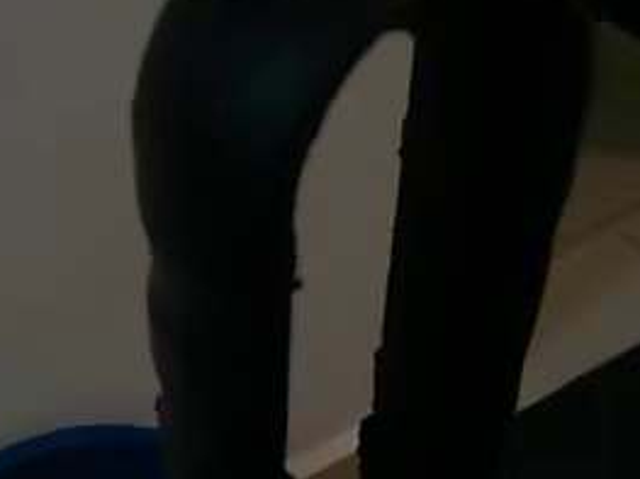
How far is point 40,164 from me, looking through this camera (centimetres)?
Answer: 48.0 cm
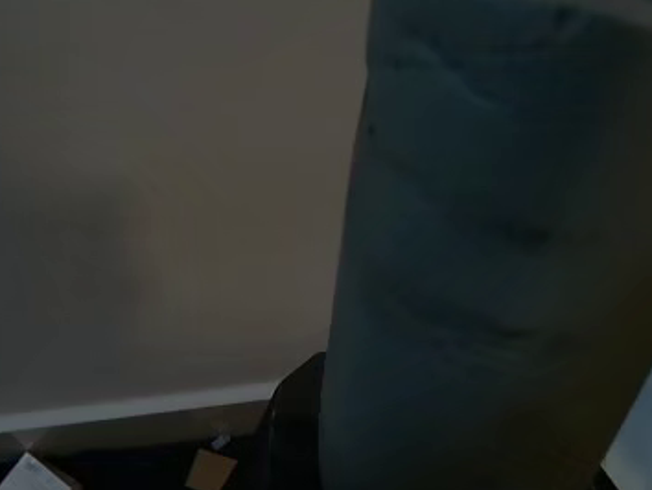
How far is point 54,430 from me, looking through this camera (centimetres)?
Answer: 65.5 cm
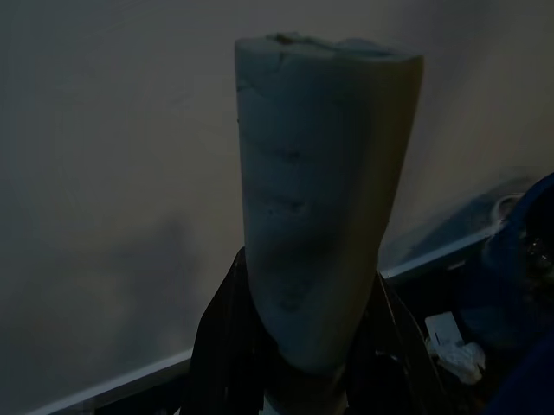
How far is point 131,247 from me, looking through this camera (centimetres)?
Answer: 37.5 cm
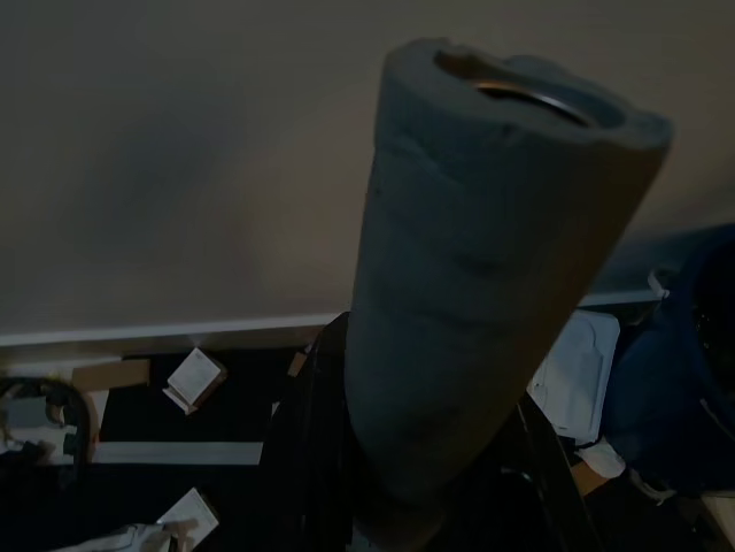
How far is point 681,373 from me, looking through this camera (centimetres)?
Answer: 42.4 cm
